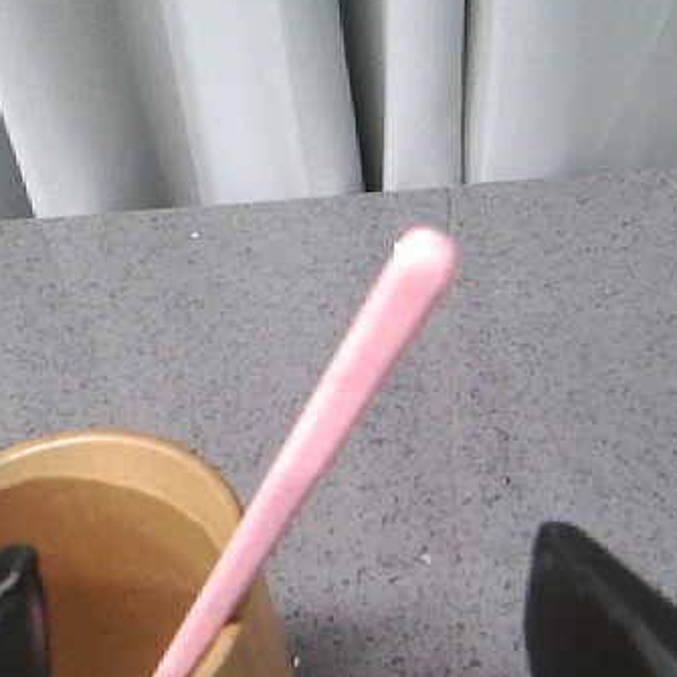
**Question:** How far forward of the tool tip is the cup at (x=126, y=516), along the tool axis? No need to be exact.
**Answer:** 4 inches

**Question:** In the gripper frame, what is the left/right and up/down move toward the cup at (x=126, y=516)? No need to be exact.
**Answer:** 2 inches to the left / 2 inches down

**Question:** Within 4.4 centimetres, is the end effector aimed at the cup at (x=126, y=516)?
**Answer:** no

